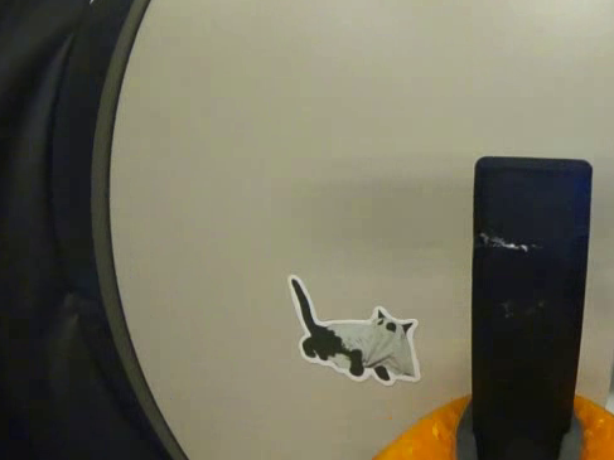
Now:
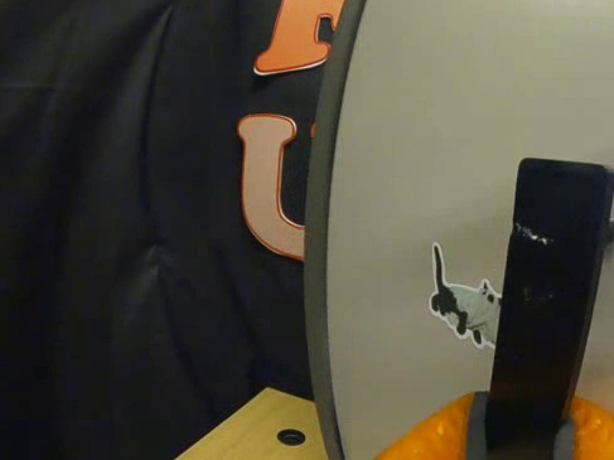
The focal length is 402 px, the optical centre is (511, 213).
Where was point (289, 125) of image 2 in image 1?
hidden
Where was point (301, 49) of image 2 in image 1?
hidden
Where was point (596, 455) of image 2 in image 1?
on the gripper
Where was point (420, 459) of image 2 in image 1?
on the gripper
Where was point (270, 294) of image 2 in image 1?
hidden
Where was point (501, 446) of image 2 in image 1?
on the gripper
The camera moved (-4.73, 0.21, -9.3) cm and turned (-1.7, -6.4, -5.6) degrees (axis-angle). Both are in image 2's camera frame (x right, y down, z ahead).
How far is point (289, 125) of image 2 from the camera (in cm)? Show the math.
Match in image 1: hidden, so can't triangulate
Depth by eye ~ 54.3 cm
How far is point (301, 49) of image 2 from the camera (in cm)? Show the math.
Match in image 1: hidden, so can't triangulate
Depth by eye ~ 53.5 cm
